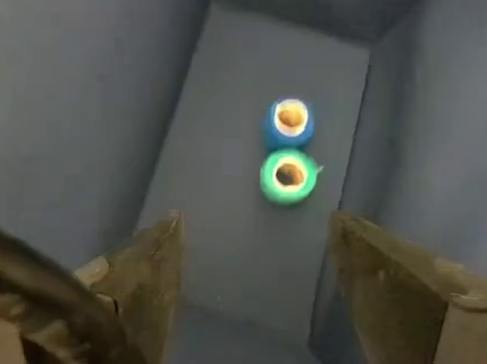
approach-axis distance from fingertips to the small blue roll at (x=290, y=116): 25.2cm
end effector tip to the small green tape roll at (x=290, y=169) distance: 24.0cm
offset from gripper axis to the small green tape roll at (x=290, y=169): right 4.9cm; down 6.7cm
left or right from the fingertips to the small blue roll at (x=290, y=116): right
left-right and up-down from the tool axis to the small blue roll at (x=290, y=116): right 5.0cm; down 2.3cm
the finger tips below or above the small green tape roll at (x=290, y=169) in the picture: below
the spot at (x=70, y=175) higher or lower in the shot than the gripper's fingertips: higher
